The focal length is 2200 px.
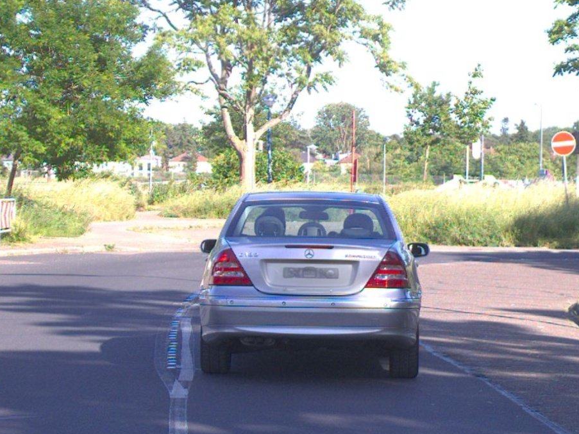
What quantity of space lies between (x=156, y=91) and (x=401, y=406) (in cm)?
3674

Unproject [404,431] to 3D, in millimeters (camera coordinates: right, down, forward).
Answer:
(709, 1309, 13528)

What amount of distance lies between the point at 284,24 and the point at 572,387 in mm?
58855

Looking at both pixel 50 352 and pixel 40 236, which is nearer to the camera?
pixel 50 352

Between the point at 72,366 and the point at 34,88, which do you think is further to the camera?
the point at 34,88

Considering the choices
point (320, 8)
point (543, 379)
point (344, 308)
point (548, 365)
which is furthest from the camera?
point (320, 8)

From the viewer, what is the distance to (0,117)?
163ft

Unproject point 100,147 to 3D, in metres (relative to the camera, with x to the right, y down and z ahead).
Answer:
(-4.43, -1.62, 51.38)

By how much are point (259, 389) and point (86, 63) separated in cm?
3705

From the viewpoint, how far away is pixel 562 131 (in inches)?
2134

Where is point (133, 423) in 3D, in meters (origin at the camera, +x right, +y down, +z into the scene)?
(-0.97, 1.27, 13.60)

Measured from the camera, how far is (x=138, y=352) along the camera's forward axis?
1905cm

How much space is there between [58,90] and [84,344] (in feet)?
104

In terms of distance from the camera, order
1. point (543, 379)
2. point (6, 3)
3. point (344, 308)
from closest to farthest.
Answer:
point (344, 308)
point (543, 379)
point (6, 3)

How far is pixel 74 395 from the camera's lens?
15352 millimetres

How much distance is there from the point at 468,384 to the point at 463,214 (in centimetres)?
3937

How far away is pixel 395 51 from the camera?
7264 centimetres

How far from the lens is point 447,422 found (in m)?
14.0

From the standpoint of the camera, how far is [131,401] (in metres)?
14.9

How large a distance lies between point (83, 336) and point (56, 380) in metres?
4.57

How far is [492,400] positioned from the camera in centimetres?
1572

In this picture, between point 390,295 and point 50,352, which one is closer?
point 390,295

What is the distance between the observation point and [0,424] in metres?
13.5
